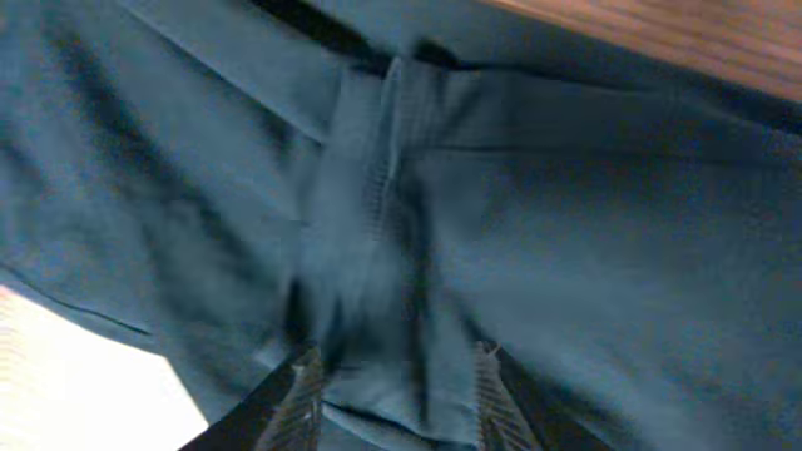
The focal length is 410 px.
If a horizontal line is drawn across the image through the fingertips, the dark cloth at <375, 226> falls above it.
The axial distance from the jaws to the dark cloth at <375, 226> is 2.9 in.
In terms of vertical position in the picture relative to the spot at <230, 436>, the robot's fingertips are further up.
